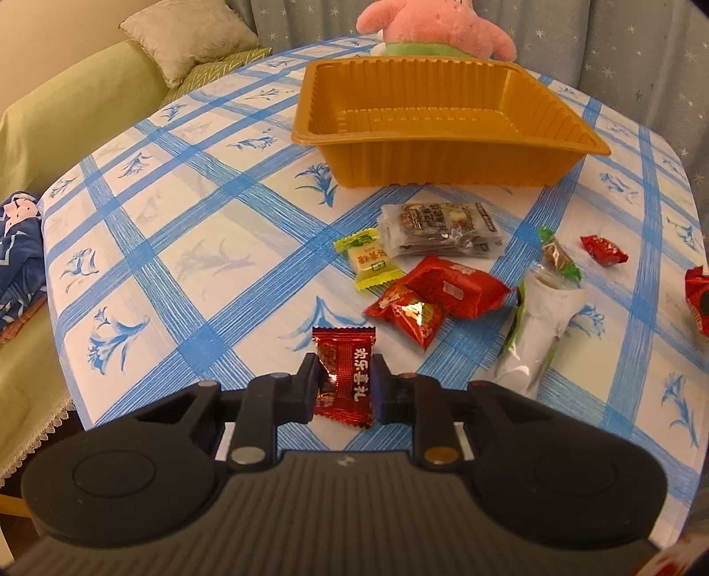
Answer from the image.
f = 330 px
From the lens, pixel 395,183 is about 10.8 inches away.
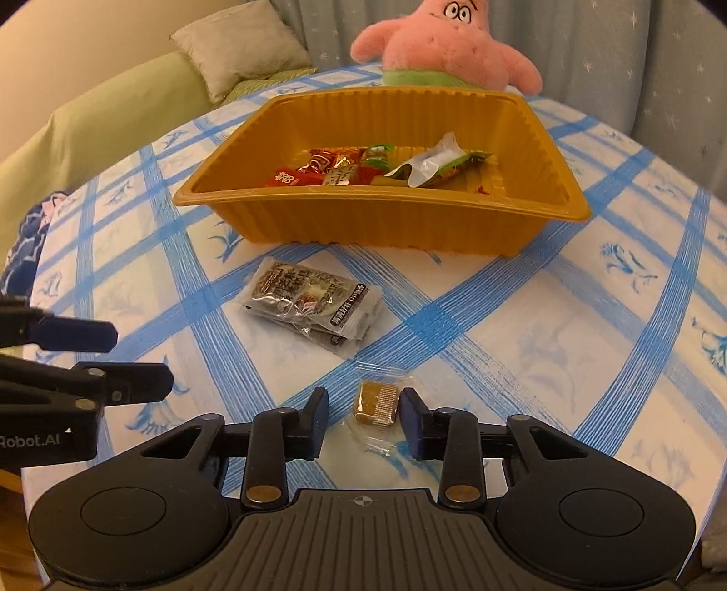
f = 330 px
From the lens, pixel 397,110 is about 12.1 inches away.
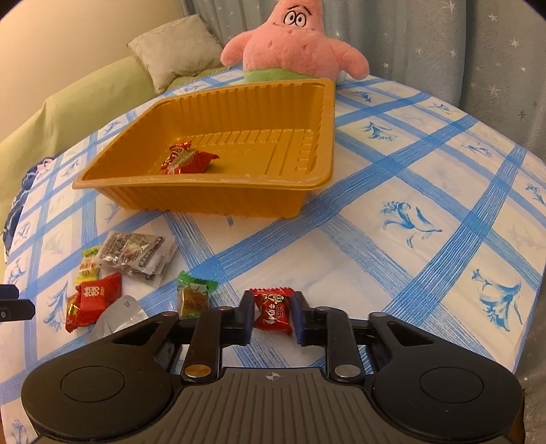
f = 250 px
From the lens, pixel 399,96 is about 16.0 inches away.
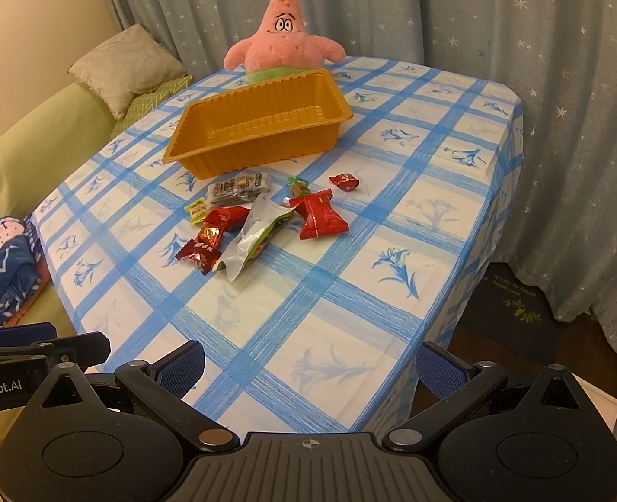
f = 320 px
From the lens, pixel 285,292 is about 12.5 inches away.
